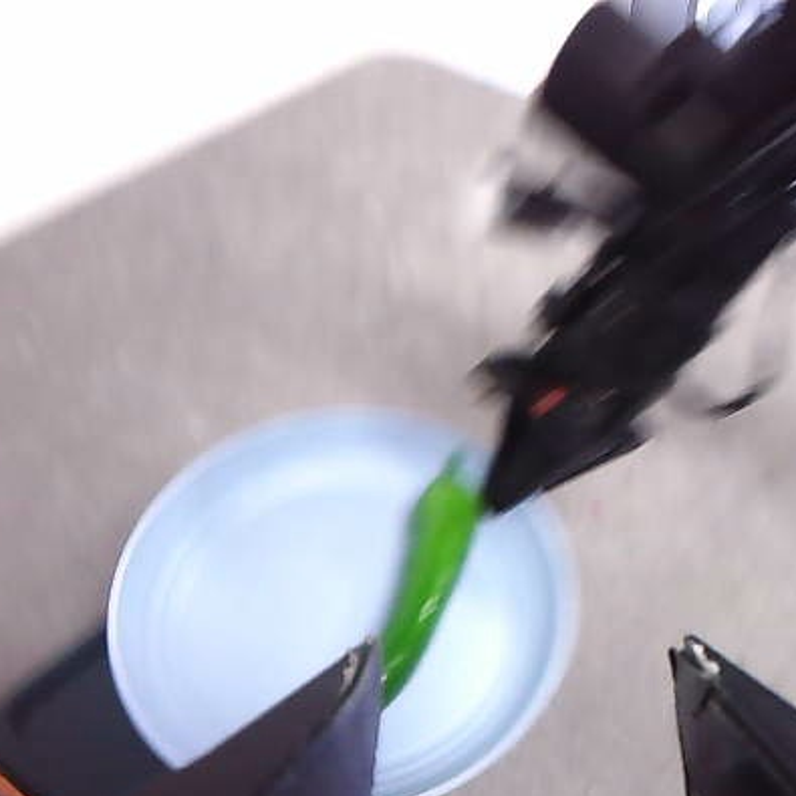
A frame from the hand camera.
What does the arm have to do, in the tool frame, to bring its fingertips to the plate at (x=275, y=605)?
13.7 cm to the left, 16.0 cm down and 32.2 cm forward.
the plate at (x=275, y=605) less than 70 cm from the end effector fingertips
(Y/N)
Y.
